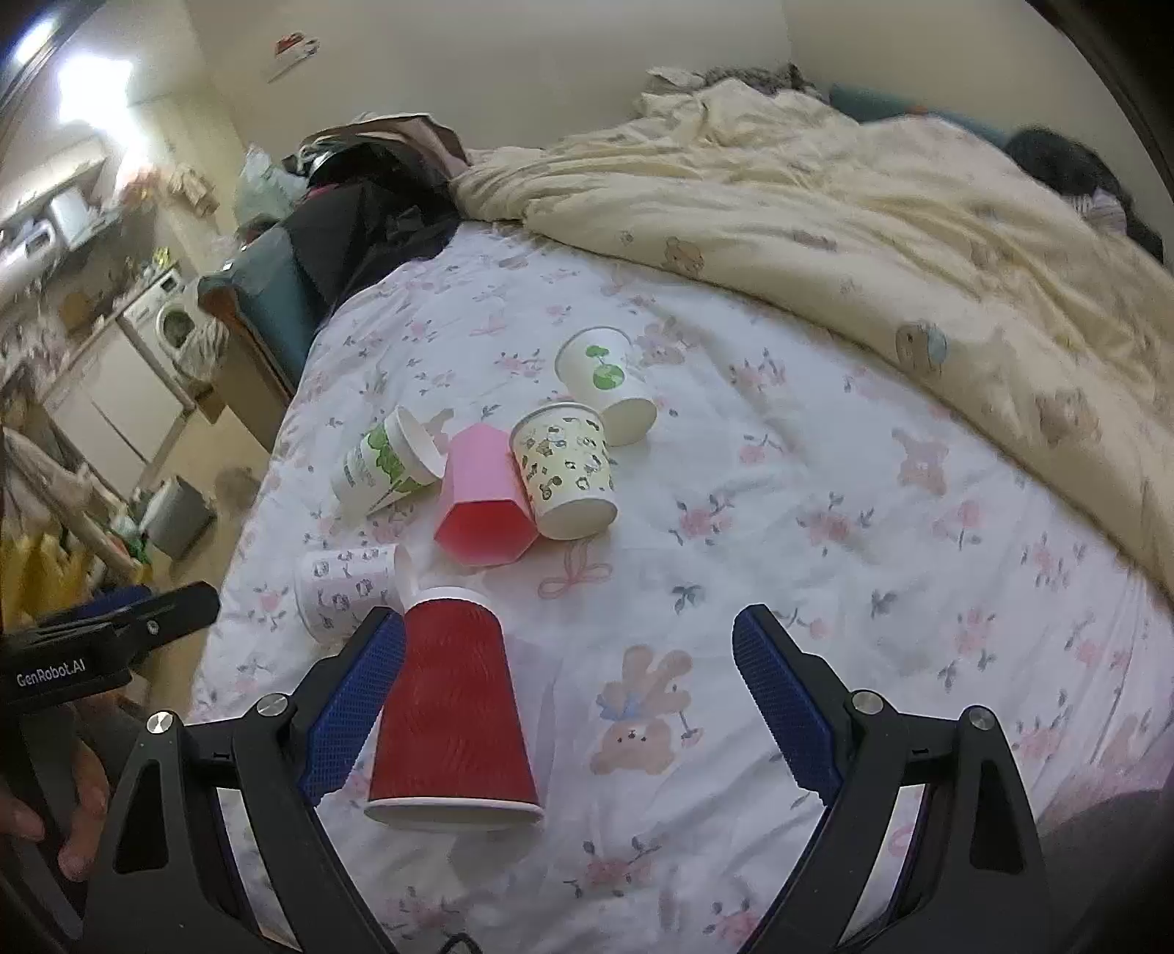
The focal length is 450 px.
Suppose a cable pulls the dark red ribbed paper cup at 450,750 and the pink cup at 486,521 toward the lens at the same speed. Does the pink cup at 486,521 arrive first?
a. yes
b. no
b

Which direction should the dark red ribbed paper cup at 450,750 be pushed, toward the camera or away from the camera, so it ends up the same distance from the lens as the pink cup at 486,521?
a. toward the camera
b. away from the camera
b

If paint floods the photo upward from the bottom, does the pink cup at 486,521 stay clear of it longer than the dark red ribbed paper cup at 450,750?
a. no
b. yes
b

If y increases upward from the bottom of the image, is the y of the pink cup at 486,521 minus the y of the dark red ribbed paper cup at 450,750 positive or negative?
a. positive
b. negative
a

